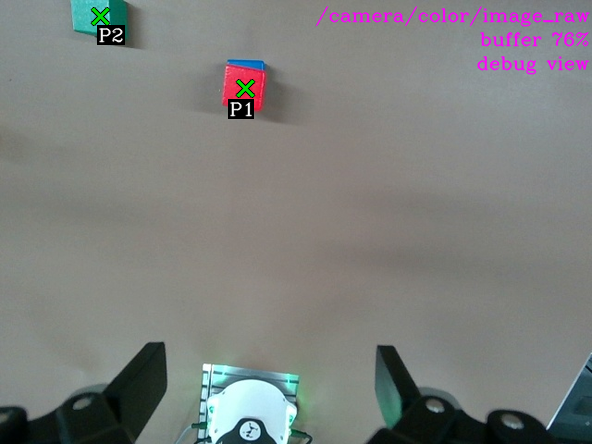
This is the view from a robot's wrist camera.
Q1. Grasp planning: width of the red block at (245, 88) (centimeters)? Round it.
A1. 5

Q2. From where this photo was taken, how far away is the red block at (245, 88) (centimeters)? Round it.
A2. 47

